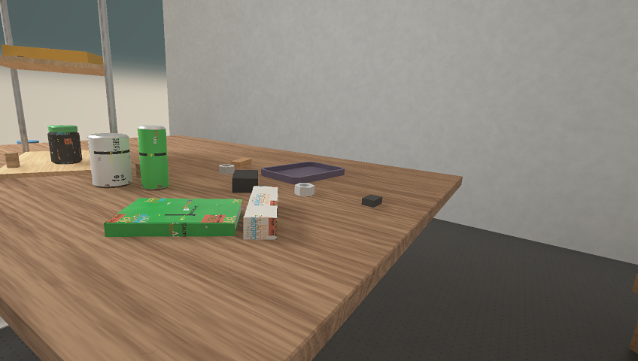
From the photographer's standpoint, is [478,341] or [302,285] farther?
[478,341]

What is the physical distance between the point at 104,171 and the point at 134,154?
46.1 cm

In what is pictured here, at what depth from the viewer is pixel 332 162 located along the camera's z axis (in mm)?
1133

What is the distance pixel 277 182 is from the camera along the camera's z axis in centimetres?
80.9

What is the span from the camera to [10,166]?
761 mm

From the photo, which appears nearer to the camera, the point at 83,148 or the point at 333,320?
the point at 333,320

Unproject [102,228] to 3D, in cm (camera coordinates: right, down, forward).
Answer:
(-32.1, 7.1, 47.5)

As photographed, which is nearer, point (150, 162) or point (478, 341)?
point (150, 162)

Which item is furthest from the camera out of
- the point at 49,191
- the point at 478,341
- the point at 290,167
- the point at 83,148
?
the point at 478,341

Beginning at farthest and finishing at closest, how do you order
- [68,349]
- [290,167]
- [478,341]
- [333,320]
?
[478,341], [290,167], [333,320], [68,349]

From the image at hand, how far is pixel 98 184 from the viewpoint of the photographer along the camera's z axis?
0.672 meters

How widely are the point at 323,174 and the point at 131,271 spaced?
22.05 inches

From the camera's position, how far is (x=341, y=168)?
0.952 metres

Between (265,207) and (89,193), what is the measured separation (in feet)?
1.303

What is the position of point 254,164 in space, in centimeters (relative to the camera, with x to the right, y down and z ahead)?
(-20.7, -5.2, 102.8)

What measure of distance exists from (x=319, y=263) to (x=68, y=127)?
0.802 metres

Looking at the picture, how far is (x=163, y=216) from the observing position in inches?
18.84

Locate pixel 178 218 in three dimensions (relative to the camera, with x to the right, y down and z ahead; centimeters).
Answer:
(-20.8, 5.6, 47.3)

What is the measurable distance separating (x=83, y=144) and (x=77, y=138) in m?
0.496

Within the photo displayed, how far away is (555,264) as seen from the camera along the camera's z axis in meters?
2.235

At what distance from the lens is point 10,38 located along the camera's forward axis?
90.0 cm

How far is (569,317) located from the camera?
5.405 feet

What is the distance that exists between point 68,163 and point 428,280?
1.826 meters
